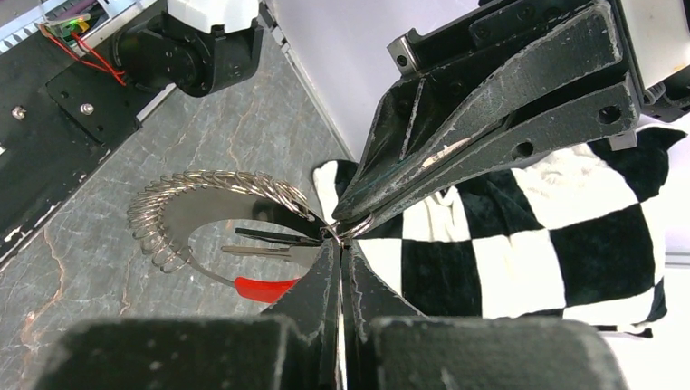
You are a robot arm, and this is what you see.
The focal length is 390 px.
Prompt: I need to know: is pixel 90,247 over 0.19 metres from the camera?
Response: yes

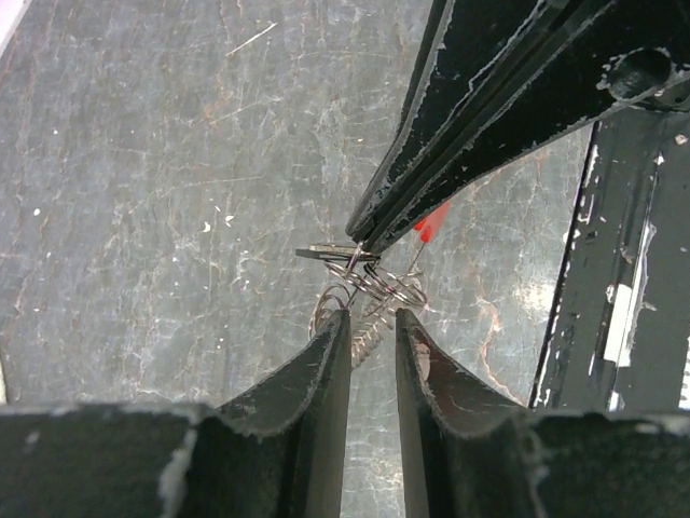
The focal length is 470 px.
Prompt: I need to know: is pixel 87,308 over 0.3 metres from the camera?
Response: yes

